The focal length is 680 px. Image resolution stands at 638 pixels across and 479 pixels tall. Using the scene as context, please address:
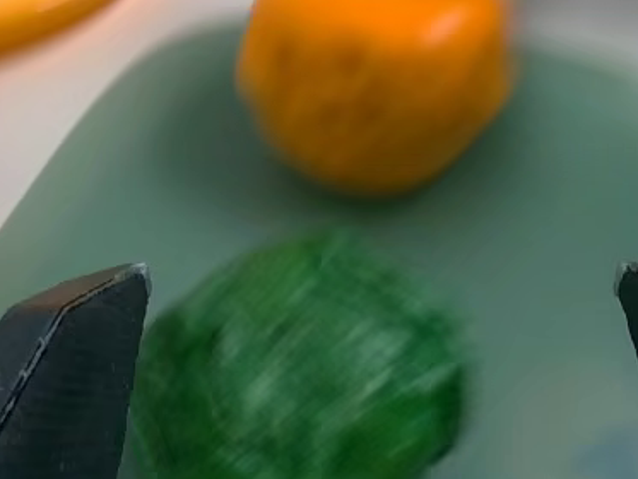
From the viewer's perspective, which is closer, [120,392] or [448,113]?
[120,392]

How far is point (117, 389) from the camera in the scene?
0.091 metres

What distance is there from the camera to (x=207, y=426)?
0.100 metres

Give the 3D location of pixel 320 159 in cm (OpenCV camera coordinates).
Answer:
(0.0, -2.0, 17.2)

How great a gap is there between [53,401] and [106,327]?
19 millimetres

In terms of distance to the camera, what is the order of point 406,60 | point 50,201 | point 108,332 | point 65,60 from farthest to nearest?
point 65,60, point 50,201, point 406,60, point 108,332

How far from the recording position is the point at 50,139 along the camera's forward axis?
21.3 centimetres

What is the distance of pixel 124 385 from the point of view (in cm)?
9.4

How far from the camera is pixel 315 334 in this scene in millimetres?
109

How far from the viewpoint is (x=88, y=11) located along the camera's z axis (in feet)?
0.848

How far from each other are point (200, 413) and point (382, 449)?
28 millimetres

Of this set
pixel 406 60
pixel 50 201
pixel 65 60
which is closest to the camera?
pixel 406 60

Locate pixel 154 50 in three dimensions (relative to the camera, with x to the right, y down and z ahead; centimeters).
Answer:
(-6.0, -6.9, 24.5)

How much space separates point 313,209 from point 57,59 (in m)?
0.123

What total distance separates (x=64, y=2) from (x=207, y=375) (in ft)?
0.646

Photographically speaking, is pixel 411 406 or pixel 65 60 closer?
pixel 411 406

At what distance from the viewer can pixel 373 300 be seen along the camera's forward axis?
0.116 m

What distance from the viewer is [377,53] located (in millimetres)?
153

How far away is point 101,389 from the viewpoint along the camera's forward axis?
0.084m

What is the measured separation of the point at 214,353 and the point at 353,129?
0.078 meters

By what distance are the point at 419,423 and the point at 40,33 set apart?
21.1cm

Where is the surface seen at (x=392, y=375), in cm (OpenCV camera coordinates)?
(1.2, 2.2, 10.8)

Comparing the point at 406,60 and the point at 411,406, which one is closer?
the point at 411,406
